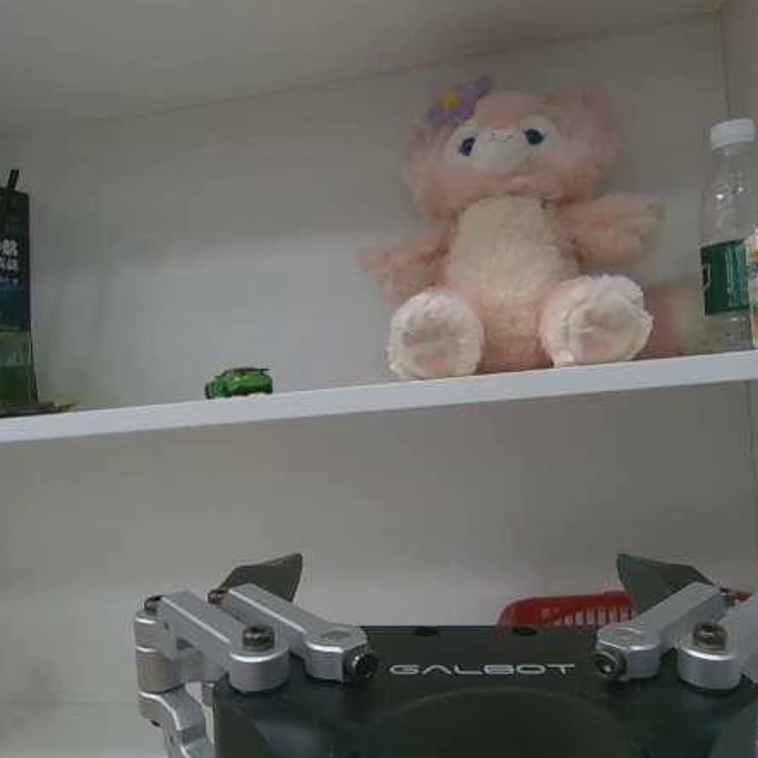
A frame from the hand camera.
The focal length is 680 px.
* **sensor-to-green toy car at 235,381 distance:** 0.535 m
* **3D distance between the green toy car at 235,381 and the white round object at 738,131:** 0.434 m
